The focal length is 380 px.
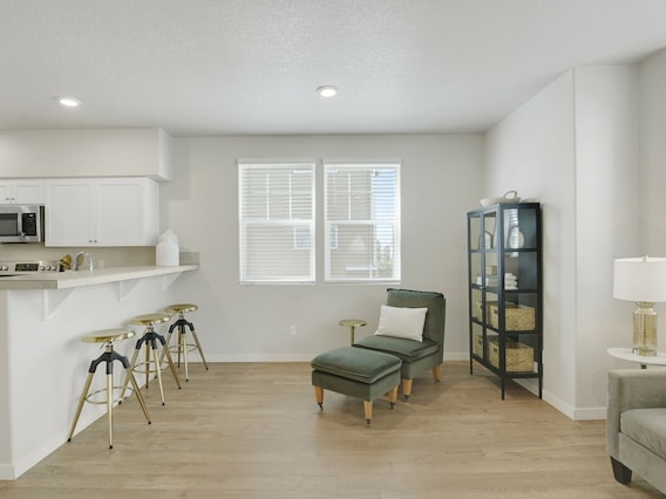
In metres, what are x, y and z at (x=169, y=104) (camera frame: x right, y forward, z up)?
(-1.52, 3.43, 1.34)

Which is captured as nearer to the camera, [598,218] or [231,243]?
[598,218]

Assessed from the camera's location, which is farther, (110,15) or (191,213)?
(191,213)

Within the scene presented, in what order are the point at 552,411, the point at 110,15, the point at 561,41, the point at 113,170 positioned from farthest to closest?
the point at 113,170
the point at 552,411
the point at 561,41
the point at 110,15

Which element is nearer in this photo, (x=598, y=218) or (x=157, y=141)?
(x=598, y=218)

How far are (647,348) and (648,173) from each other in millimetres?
1290

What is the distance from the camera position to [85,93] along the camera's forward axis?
311 cm

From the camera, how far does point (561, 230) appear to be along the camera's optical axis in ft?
10.3

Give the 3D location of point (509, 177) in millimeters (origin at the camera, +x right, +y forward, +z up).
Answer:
(1817, 3954, 745)

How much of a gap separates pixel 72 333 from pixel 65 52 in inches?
77.5

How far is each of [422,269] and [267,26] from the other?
3127 millimetres

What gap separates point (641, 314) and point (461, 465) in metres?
1.56

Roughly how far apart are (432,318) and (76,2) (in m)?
3.58

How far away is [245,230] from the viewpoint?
449cm

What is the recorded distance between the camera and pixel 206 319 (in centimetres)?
444

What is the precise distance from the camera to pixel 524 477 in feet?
7.43

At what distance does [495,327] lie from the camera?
3.55 meters

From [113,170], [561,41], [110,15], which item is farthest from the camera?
[113,170]

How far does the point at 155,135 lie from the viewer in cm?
405

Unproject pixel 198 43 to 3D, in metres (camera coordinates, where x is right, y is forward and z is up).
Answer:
(-0.87, 2.41, 1.34)

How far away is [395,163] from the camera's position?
4494 mm

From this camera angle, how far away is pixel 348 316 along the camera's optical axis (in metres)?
4.49

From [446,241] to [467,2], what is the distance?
281cm
